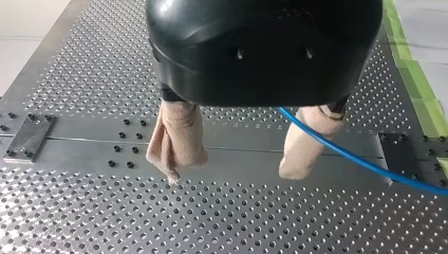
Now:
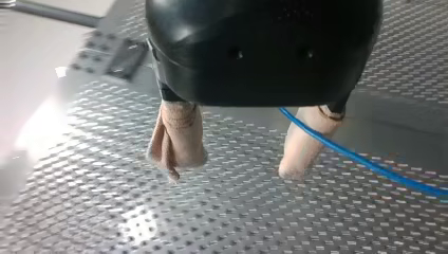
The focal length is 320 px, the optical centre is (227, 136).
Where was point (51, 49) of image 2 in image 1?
out of view
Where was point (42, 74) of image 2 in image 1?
out of view
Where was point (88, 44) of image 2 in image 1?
out of view
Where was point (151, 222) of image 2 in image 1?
out of view
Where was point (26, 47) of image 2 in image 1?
out of view
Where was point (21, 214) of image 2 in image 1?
out of view
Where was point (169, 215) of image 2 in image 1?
out of view
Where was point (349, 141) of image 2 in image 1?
[275, 178]
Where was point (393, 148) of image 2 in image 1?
[317, 176]
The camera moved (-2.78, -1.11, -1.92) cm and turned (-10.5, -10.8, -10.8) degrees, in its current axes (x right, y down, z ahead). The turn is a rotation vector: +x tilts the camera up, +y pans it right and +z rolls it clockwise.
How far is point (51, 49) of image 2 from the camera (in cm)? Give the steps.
Same point in image 1: out of view, so can't triangulate
Depth: about 66.0 cm
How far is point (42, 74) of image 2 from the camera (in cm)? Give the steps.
Same point in image 1: out of view, so can't triangulate
Depth: about 62.2 cm
